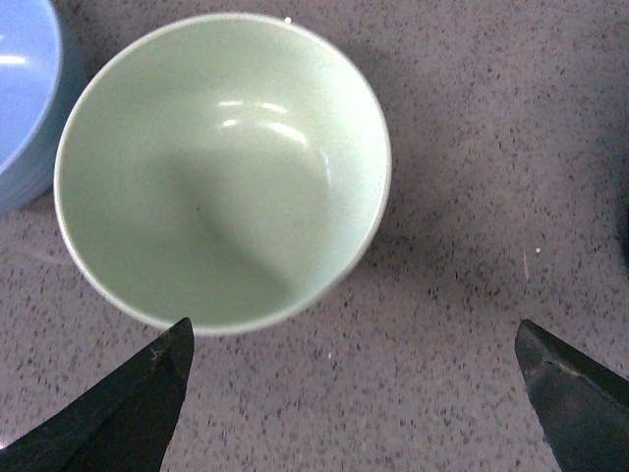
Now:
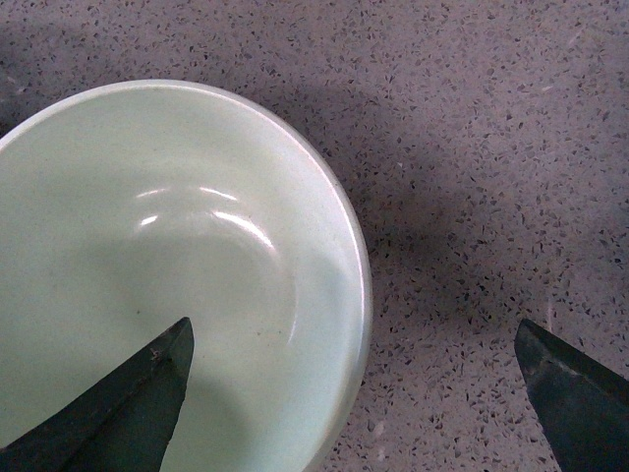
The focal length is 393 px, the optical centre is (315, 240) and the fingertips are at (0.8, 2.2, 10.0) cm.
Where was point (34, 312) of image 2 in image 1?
[121, 196]
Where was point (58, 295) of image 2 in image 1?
[139, 186]
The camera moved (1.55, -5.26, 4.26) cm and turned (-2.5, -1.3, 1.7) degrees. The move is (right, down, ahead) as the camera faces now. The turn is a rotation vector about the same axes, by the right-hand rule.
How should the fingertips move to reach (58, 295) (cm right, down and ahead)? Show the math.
Match in image 1: (139, 186)
Lens distortion: small
With the camera's turn undone = (139, 186) rotated by (2.5, 1.3, -1.7) degrees = (147, 174)
Shift in y = 174 − 295 = -121 px
Pixels from centre = 174 − 240 = -66 px
Depth = (focal length × move down − pixels from centre × move ahead) ÷ shift = (393 × (-5.26) − (-66) × 4.26) ÷ (-121) = (-2067.18 − (-281.16)) ÷ (-121) = -1786.02 ÷ (-121) = 14.8 cm
Right of the camera = (x − centre x) × depth ÷ focal length = (58 − 315) × 14.8 ÷ 393 = -9.7 cm
Down from the camera = (y − centre y) × depth ÷ focal length = (295 − 240) × 14.8 ÷ 393 = 2.1 cm
Offset = (right, down, depth) − fingertips = (-9.7, 2.1, 14.8) − (0.8, 2.2, 10.0) = (-10.5, -0.1, 4.8) cm
Is that point where the fingertips would close? no
